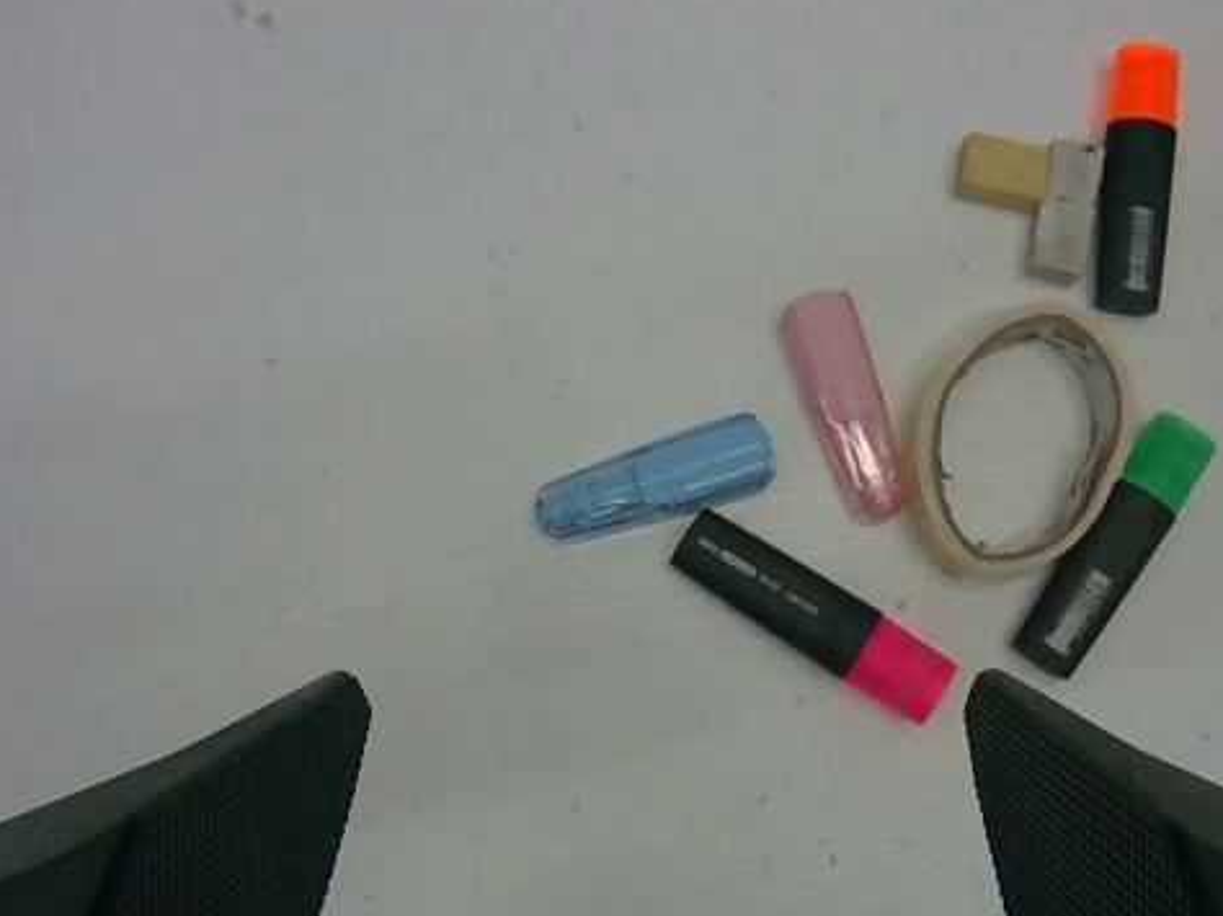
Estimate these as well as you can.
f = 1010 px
- the translucent blue highlighter at column 713, row 463 width (real): 2.5 cm
- the pastel pink highlighter at column 829, row 347 width (real): 2.6 cm
- the translucent blue highlighter at column 713, row 463 length: 8.5 cm
- depth reading for the pastel pink highlighter at column 829, row 347: 36.0 cm
- the pastel pink highlighter at column 829, row 347 major axis length: 8.5 cm
